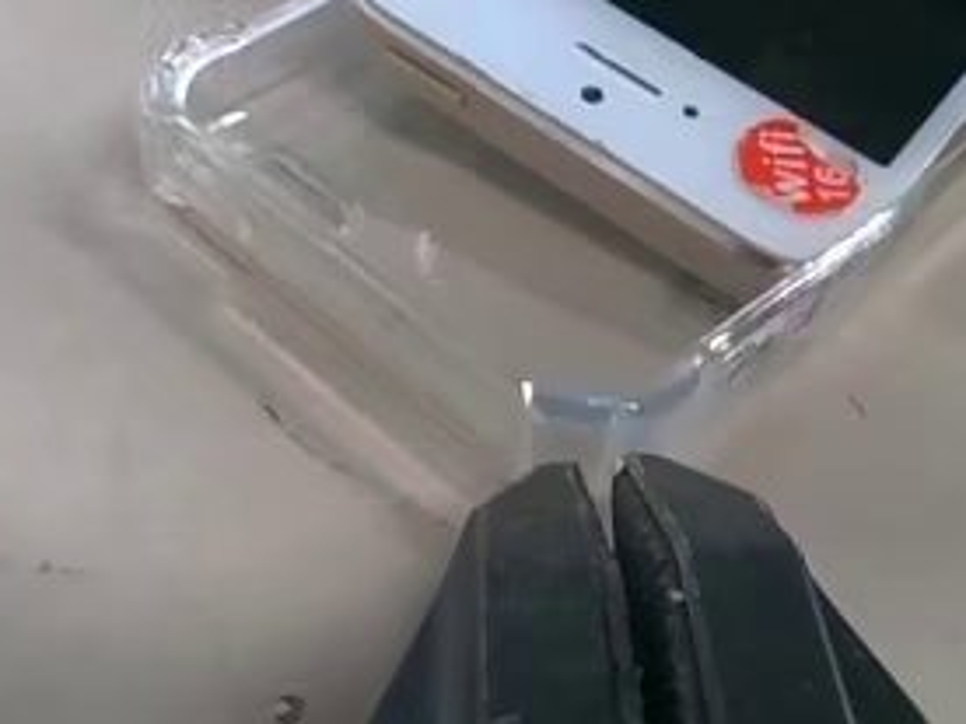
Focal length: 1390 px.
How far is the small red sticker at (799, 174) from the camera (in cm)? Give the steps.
Actual size ~ 1.1 cm
Edges: (744, 133), (845, 208)
Size in pixels = sqrt((845 - 744)**2 + (208 - 133)**2) = 126 px
Distance from the camera = focal length * actual size / size in pixels = 1390 * 1.1 / 126 = 12.1 cm
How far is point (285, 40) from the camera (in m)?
0.14
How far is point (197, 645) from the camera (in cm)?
10.3
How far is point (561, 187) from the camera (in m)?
0.13
